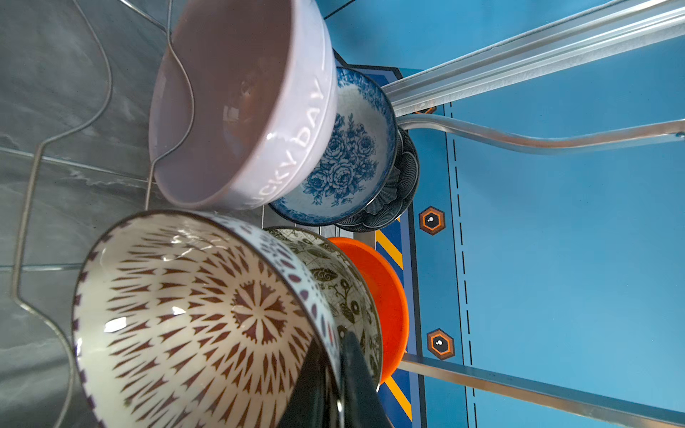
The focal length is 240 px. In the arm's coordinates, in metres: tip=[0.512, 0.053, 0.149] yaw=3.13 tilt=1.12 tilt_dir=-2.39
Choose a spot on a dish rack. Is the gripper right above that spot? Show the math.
Dish rack: pixel (537, 389)
Where the gripper would land: (239, 323)
Offset right in the picture ≈ 0.205 m
Offset up in the picture ≈ -0.068 m
Picture right, in the arm's axes = (cos(yaw), sin(yaw)) = (cos(3.13), sin(3.13)) = (-1.000, 0.012)
Picture up, in the arm's axes = (-sin(yaw), cos(yaw)) = (-0.012, -1.000)
Move = offset right · picture right + offset up · picture up = 0.205 · (-1.000, 0.012) + (-0.068) · (-0.012, -1.000) = (-0.204, 0.070) m
Goal = tip + move = (0.512, 0.053) + (-0.204, 0.070) = (0.308, 0.123) m
Distance to move = √((-0.204)² + 0.070²) = 0.216 m
Lined up (within 0.02 m)? 0.216 ≥ 0.02, so no
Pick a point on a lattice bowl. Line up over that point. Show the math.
Lattice bowl: pixel (193, 315)
Where the gripper would land: (239, 323)
Offset right in the picture ≈ -0.015 m
Offset up in the picture ≈ 0.004 m
Picture right, in the arm's axes = (cos(yaw), sin(yaw)) = (cos(3.13), sin(3.13)) = (-1.000, 0.012)
Picture up, in the arm's axes = (-sin(yaw), cos(yaw)) = (-0.012, -1.000)
Move = offset right · picture right + offset up · picture up = -0.015 · (-1.000, 0.012) + 0.004 · (-0.012, -1.000) = (0.015, -0.004) m
Goal = tip + move = (0.512, 0.053) + (0.015, -0.004) = (0.527, 0.049) m
Distance to move = √(0.015² + (-0.004)²) = 0.016 m
Lined up to begin with (within 0.02 m)? 0.016 < 0.02, so yes
